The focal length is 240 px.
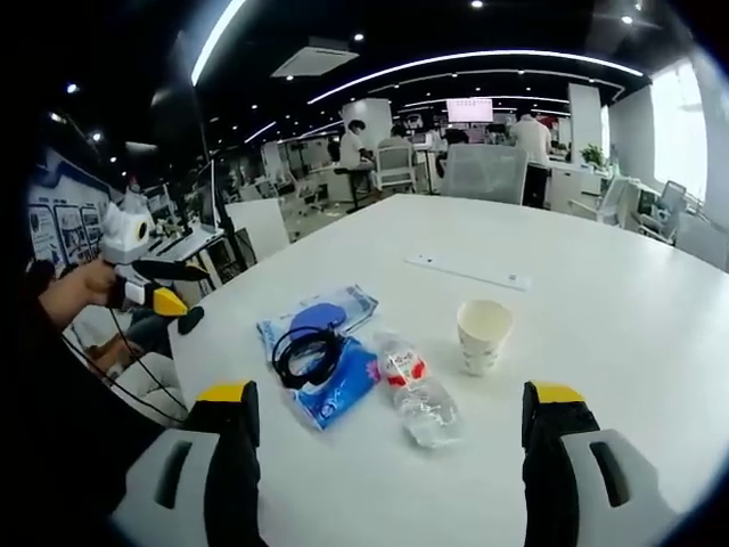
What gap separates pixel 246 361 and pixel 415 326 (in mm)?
324

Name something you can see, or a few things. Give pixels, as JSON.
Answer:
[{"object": "paper cup", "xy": [484, 334]}, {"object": "clear bottle", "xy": [416, 393]}, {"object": "black cable coil", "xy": [305, 351]}]

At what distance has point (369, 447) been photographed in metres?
0.241

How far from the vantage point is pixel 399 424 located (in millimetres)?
265

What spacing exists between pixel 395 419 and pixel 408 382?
0.178 ft

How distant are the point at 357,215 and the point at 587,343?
1052 mm

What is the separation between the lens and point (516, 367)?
309mm

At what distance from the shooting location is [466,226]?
85.1 centimetres

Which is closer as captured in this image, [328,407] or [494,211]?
[328,407]

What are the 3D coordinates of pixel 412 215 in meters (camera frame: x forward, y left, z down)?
(1.031, -0.126, -0.272)

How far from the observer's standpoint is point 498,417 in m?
0.248

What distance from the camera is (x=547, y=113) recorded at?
3281mm

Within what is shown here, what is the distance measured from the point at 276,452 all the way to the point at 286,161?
603.2cm

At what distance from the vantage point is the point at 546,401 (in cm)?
7.4

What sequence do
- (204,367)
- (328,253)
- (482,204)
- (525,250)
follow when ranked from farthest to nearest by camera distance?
(482,204), (328,253), (525,250), (204,367)

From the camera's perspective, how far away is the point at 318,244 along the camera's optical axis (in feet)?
2.794

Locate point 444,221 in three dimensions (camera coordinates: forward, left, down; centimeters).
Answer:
(92.0, -24.1, -22.4)

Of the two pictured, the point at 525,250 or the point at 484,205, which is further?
the point at 484,205
